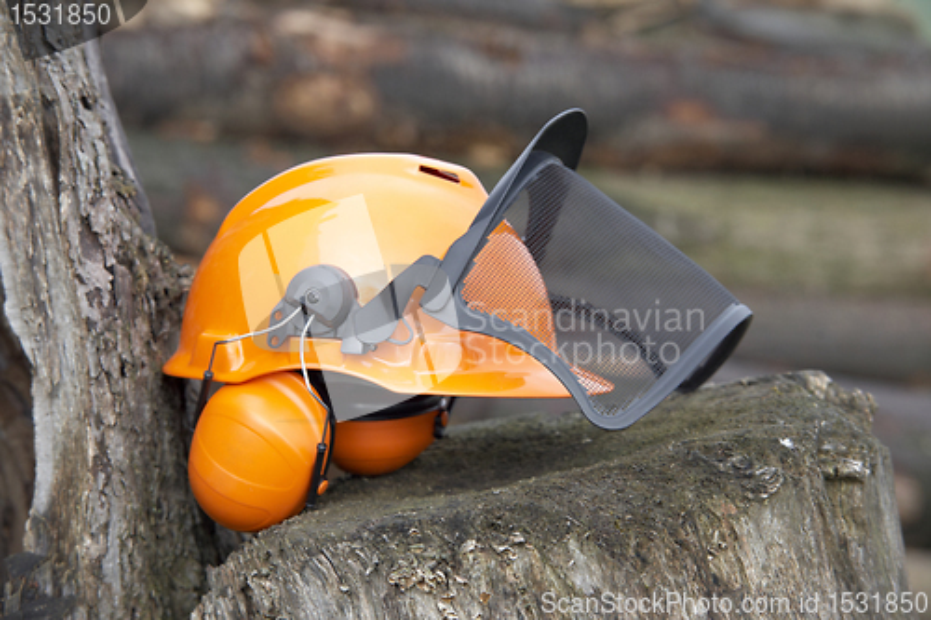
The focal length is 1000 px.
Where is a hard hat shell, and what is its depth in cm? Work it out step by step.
Position in the image: (369, 252)
Opposite edges: (205, 259), (544, 300)
Span in the image = sqrt((544 - 205)^2 + (300 - 259)^2) = 341 px
Real span ≈ 24.6 cm
Distance from the camera = focal length * real span / span in the image = 1000 * 24.6 / 341 = 72.1 cm
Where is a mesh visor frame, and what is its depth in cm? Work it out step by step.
Position in the image: (568, 367)
Opposite edges: (479, 218), (706, 378)
Span in the image = sqrt((706 - 479)^2 + (378 - 218)^2) = 278 px
Real span ≈ 19.7 cm
Distance from the camera = focal length * real span / span in the image = 1000 * 19.7 / 278 = 70.9 cm
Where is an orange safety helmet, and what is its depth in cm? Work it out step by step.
Position in the image: (427, 317)
Opposite edges: (170, 373), (689, 261)
Span in the image = sqrt((689 - 170)^2 + (373 - 261)^2) = 531 px
Real span ≈ 38.1 cm
Distance from the camera = focal length * real span / span in the image = 1000 * 38.1 / 531 = 71.8 cm
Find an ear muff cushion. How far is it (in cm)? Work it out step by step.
Position in the image: (256, 451)
Opposite edges: (224, 525), (287, 373)
Span in the image = sqrt((287 - 224)^2 + (525 - 373)^2) = 165 px
Real span ≈ 11.4 cm
Distance from the camera = focal length * real span / span in the image = 1000 * 11.4 / 165 = 69.1 cm
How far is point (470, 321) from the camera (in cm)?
69.2
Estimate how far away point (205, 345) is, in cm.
73.4
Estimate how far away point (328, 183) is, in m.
0.74
